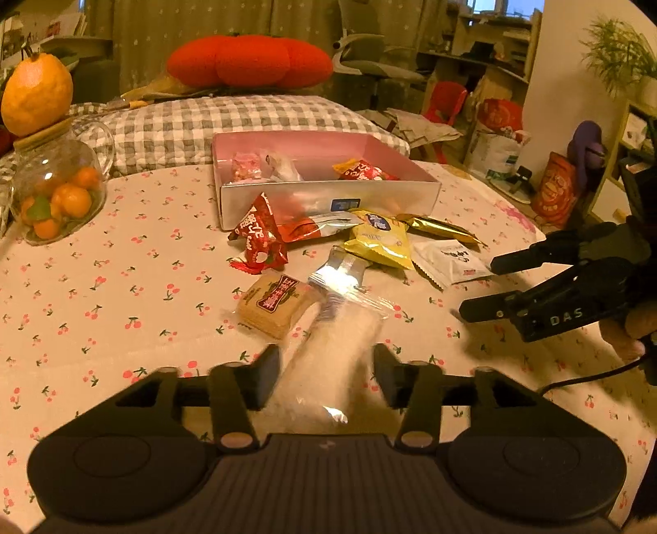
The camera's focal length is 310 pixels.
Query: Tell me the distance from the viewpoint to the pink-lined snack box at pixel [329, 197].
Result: About 29.7 centimetres.
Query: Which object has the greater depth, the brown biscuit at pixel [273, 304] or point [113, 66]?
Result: I think point [113, 66].
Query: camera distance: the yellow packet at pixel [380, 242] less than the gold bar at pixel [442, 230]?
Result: yes
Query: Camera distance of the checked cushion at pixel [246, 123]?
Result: Roughly 41.7 centimetres.
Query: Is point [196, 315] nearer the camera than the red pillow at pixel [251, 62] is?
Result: yes
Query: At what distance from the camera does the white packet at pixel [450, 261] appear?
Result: Close to 26.5 centimetres.
